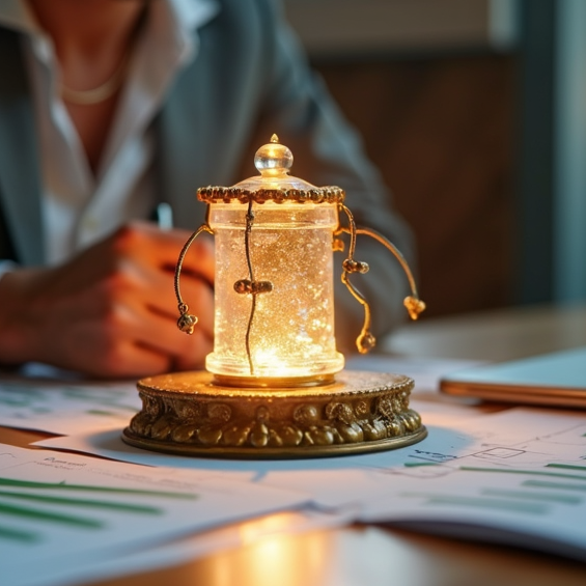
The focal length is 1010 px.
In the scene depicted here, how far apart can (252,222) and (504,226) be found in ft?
7.66

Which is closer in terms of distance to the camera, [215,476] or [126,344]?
[215,476]

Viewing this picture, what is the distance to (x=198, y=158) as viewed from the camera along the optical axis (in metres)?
1.74

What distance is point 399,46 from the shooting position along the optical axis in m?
2.95

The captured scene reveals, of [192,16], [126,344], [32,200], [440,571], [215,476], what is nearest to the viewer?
[440,571]

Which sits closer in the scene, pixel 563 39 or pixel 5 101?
pixel 5 101

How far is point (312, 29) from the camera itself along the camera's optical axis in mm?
3072

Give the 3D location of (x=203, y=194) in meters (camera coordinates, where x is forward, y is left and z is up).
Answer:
(0.74, 0.07, 0.07)

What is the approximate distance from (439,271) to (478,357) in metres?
1.76

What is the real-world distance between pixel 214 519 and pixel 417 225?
265 centimetres

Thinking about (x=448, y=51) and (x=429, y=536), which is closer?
(x=429, y=536)

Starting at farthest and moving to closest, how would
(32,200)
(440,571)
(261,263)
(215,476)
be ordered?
(32,200), (261,263), (215,476), (440,571)

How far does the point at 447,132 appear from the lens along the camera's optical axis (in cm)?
301

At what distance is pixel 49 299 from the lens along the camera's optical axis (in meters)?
1.15

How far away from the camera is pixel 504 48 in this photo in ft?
9.47

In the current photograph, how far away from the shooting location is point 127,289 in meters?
1.07

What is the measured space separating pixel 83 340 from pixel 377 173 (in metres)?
2.14

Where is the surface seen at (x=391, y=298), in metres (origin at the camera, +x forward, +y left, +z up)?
(1.46, -0.14, -0.01)

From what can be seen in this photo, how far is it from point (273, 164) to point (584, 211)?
2500mm

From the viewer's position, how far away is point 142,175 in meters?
1.73

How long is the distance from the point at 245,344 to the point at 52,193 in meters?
1.01

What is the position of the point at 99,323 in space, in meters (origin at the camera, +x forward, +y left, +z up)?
(1.08, 0.21, -0.03)

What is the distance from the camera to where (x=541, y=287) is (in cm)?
295
